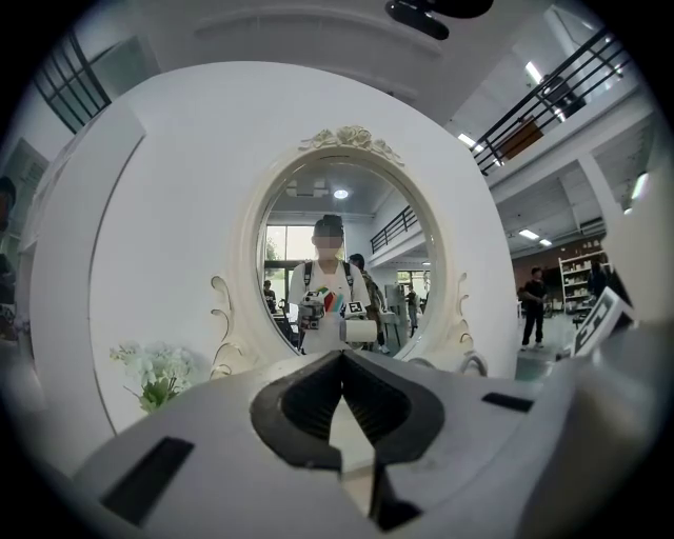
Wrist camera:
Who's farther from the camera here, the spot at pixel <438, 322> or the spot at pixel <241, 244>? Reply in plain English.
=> For the spot at pixel <438, 322> versus the spot at pixel <241, 244>, the deeper object is the spot at pixel <438, 322>.
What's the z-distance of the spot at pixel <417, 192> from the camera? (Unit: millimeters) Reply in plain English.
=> The camera sees the spot at pixel <417, 192> at a depth of 406 millimetres.
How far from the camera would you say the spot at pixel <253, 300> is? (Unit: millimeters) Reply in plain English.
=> From the viewpoint of this photo, the spot at pixel <253, 300> is 268 millimetres away.
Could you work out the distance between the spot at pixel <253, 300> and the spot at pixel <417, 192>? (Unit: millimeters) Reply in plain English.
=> The actual distance between the spot at pixel <253, 300> and the spot at pixel <417, 192> is close to 499 millimetres.
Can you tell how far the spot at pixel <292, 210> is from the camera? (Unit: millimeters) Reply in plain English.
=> Looking through the camera, the spot at pixel <292, 210> is about 367 millimetres away.
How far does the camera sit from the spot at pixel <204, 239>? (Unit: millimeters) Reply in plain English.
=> The z-distance from the camera to the spot at pixel <204, 239> is 269 millimetres.
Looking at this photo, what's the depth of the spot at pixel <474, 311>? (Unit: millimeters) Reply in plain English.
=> In this image, the depth of the spot at pixel <474, 311> is roughly 383 millimetres.
